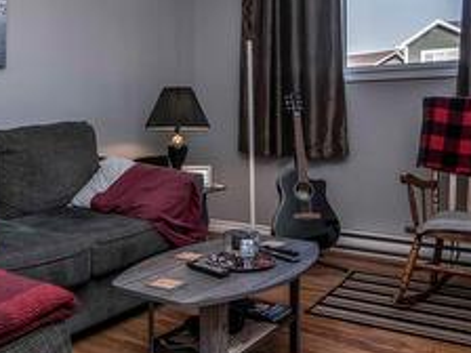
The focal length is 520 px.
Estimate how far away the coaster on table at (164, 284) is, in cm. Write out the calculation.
Edge pixels: (150, 281), (182, 285)
Actual span parallel to the image plane ~ 10.1 cm
Span in the image = sqrt((182 - 150)**2 + (285 - 281)**2) = 32 px
Distance from the camera = focal length * actual span / span in the image = 520 * 10.1 / 32 = 164.1 cm
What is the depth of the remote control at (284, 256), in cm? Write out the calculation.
Edge pixels: (264, 249), (299, 259)
Actual span parallel to the image plane ~ 13.5 cm
Span in the image = sqrt((299 - 264)**2 + (259 - 249)**2) = 36 px
Distance from the camera = focal length * actual span / span in the image = 520 * 13.5 / 36 = 195.0 cm
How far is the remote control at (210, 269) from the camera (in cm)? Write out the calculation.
Edge pixels: (187, 262), (229, 275)
Actual span parallel to the image plane ~ 14.7 cm
Span in the image = sqrt((229 - 187)**2 + (275 - 262)**2) = 44 px
Distance from the camera = focal length * actual span / span in the image = 520 * 14.7 / 44 = 173.7 cm
